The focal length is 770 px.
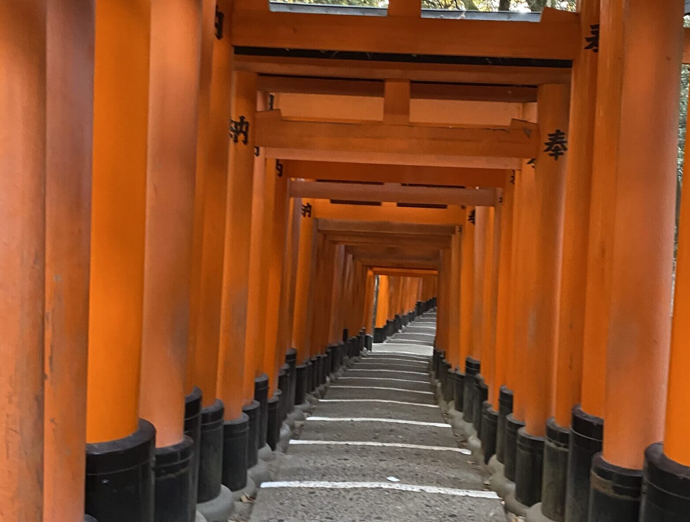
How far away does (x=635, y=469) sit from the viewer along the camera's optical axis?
3.40 metres

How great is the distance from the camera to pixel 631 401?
11.1 feet

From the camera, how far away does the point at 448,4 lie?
45.2 feet

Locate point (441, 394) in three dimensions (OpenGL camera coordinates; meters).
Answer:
(1.64, -2.29, -13.15)

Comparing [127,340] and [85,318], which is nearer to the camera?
[85,318]

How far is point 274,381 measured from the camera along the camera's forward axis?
25.6 ft

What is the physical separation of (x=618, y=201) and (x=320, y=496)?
10.4 ft

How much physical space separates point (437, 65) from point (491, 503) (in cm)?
317

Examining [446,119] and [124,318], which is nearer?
[124,318]

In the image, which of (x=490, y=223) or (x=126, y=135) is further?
(x=490, y=223)

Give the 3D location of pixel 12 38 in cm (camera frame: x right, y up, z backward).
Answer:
(-79, 53, -183)

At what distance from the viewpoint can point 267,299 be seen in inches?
301

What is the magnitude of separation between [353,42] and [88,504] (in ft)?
10.9

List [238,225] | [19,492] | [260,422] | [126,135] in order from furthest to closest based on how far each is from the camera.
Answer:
[260,422] > [238,225] > [126,135] > [19,492]

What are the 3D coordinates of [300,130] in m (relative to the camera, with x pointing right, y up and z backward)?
(-0.35, 1.01, -5.97)

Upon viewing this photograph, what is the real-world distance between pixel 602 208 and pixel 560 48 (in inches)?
52.4

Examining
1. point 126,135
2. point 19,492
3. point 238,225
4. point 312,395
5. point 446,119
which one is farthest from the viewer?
point 312,395

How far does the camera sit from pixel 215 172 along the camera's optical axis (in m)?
5.10

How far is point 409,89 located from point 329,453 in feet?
11.8

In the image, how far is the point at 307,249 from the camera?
10.8 metres

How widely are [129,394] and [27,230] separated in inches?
54.7

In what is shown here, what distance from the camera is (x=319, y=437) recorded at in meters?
8.56

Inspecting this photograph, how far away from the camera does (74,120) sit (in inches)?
96.7
